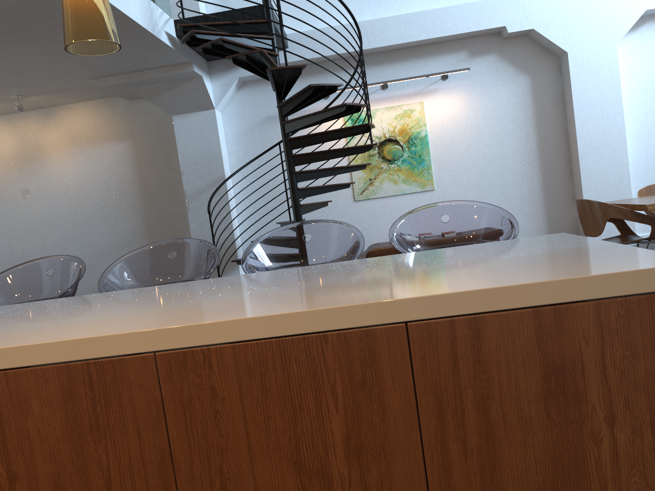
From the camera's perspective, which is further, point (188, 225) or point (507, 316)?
point (188, 225)

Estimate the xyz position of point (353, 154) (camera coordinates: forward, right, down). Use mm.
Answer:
(6512, 297, -1046)

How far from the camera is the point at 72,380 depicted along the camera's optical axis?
129 cm

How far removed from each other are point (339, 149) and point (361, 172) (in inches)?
58.6

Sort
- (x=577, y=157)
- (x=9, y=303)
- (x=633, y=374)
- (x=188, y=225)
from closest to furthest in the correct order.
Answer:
(x=633, y=374) < (x=9, y=303) < (x=577, y=157) < (x=188, y=225)

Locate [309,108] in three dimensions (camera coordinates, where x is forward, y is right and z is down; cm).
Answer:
(779, -24, -188)

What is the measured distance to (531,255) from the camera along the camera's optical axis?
1.57m

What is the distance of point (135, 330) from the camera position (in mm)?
1265

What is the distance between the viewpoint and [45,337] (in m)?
1.34

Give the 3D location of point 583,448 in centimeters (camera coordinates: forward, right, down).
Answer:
(120, 54, 43)

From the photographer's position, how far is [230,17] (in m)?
6.30

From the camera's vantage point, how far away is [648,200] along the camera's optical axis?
4505 millimetres

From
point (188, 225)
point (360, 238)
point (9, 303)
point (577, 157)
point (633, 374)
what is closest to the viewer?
point (633, 374)

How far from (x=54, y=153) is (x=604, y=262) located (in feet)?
27.4

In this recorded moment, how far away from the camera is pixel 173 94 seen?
7.40 m

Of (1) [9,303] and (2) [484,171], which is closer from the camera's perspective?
(1) [9,303]

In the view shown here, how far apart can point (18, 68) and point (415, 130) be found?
15.8 ft

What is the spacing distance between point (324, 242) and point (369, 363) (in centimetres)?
138

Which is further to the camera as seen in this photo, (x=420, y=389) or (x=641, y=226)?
(x=641, y=226)

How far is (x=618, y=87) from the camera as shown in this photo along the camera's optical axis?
714 centimetres

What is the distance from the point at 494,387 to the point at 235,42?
5.12m

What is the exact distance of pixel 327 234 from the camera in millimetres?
2573

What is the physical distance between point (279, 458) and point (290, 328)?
294 mm
